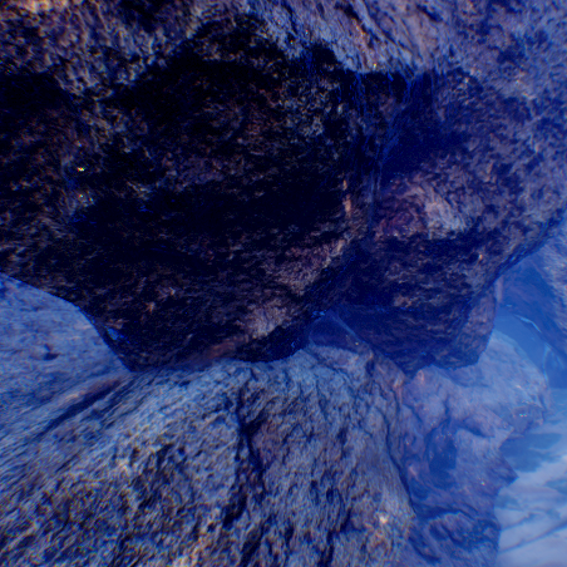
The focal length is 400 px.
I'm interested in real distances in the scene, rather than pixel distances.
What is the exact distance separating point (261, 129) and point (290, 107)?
0.21 metres

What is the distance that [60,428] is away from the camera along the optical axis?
299 cm

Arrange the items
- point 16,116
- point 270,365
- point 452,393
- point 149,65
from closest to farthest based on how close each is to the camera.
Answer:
point 149,65 < point 16,116 < point 270,365 < point 452,393

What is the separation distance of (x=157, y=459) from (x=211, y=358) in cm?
102

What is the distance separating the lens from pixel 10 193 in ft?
7.27

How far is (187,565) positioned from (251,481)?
0.61m

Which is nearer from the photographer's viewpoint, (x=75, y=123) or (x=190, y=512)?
(x=75, y=123)

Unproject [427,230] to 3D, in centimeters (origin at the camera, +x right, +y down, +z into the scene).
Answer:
(142, -54, 383)

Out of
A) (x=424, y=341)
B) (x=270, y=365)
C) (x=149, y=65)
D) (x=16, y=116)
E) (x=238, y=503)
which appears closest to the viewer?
(x=149, y=65)

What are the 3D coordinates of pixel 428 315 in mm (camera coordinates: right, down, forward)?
(1701, 355, 4635)

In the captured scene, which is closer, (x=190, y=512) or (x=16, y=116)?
(x=16, y=116)

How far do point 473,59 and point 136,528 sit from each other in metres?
4.49

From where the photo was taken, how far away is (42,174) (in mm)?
2190

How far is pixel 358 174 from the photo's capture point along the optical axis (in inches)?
112

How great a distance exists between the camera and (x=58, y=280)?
2.65 meters

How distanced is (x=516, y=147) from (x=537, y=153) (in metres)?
0.35

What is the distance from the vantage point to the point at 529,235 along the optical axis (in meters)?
4.66

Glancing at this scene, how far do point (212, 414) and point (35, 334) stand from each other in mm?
2405

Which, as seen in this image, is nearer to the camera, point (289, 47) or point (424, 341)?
point (289, 47)

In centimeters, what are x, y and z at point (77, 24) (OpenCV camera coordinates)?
(-90, -114, 172)

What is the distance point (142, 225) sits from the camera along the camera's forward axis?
243 cm

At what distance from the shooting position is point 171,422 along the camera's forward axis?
2.75 meters

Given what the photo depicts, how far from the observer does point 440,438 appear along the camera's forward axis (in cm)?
744
